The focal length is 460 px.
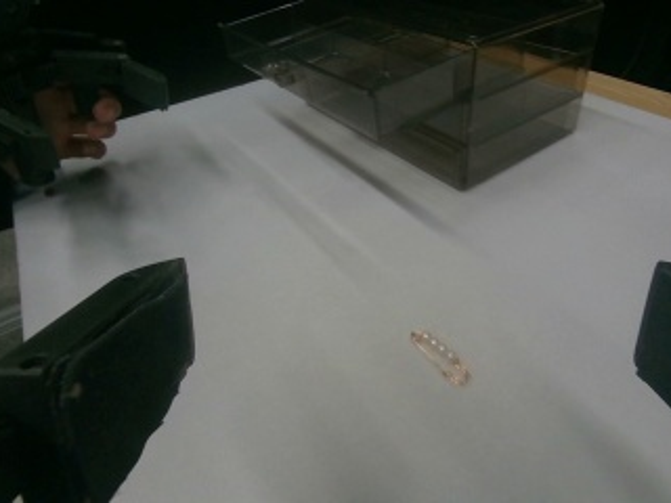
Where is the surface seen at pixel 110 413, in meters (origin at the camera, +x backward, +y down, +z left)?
(-0.065, 0.023, 0.031)

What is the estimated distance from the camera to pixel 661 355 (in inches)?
3.02

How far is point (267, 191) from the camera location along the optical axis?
0.366m

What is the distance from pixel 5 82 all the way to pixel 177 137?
0.168 meters

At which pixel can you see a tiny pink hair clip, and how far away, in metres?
[439,357], 0.229 metres

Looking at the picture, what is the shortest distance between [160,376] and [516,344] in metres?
0.197

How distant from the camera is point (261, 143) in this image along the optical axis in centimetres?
43.0

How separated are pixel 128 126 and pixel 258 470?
0.414 metres

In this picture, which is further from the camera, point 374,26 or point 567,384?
point 374,26

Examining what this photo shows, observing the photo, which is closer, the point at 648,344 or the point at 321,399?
the point at 648,344

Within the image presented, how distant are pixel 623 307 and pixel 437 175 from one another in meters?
0.163

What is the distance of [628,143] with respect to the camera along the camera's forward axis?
355mm

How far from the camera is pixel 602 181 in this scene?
322mm

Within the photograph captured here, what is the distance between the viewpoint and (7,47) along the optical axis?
1.019ft

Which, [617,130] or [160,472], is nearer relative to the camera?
[160,472]

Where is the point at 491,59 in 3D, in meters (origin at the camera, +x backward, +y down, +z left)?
(-0.276, -0.119, -0.097)

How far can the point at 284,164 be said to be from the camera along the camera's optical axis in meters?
0.396

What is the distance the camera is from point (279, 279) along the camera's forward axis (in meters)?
0.288
